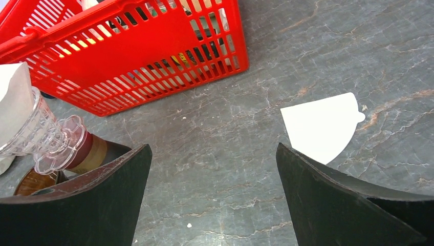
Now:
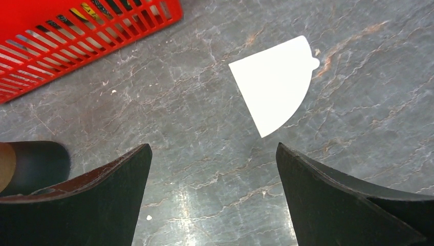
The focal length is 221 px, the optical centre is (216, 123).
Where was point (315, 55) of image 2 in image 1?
[362, 110]
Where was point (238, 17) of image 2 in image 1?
[294, 72]
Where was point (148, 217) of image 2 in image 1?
[189, 225]
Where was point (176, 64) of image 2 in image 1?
[237, 103]
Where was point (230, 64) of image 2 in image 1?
[281, 109]
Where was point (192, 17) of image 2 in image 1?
[256, 69]
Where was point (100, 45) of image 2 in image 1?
[182, 83]
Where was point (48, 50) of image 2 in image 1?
[148, 82]
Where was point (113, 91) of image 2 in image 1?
[183, 117]
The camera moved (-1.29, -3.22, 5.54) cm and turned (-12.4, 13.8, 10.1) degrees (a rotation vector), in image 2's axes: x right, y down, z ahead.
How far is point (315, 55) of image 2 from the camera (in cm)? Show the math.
Match in image 1: (362, 110)
Lens distortion: small
Corrected for the turn = (362, 110) rotated by (12.4, -13.8, -10.1) degrees = (292, 45)
Shift in x = 292 - 315 = -23 px
Pixels from centre = 292 - 216 = 76 px
Depth = (focal length * move right - pixels from centre * move ahead) / shift = (221 * (-1.29) - 76 * 5.54) / (-23) = (-285.09 - 421.04) / (-23) = -706.13 / (-23) = 30.7 cm
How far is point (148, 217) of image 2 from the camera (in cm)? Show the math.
Match in image 1: (189, 225)
Lens distortion: small
Corrected for the turn = (189, 225) rotated by (12.4, -13.8, -10.1) degrees = (151, 183)
Shift in y = 183 - 217 = -34 px
Pixels from centre = 183 - 123 = 60 px
Depth = (focal length * move down - pixels from centre * move ahead) / shift = (221 * (-3.22) - 60 * 5.54) / (-34) = (-711.62 - 332.4) / (-34) = -1044.02 / (-34) = 30.7 cm
